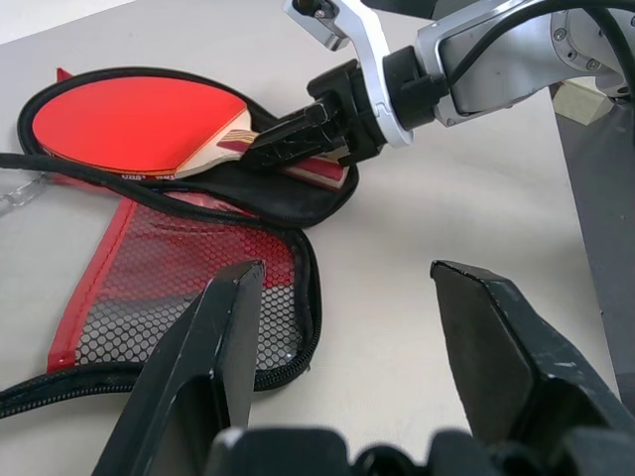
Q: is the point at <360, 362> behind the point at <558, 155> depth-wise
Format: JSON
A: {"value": false}
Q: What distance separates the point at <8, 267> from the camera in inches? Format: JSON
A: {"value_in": 8.1}
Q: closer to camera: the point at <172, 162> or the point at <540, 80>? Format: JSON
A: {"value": "point at <540, 80>"}
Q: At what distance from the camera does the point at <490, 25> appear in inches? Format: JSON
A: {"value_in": 7.9}
